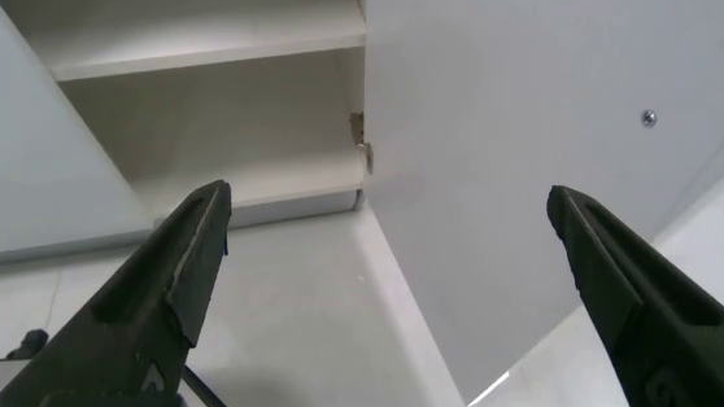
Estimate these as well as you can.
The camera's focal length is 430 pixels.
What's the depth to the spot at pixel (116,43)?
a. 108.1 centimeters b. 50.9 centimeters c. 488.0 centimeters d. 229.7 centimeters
b
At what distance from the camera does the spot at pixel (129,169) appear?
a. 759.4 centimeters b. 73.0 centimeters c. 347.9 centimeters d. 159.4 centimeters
b
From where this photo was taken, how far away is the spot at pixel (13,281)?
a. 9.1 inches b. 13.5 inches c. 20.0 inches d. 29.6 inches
d
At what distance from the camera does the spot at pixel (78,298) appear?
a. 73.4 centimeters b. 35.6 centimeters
a
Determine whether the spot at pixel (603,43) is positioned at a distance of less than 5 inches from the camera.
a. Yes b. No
b
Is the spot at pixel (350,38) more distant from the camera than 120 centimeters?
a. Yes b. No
b
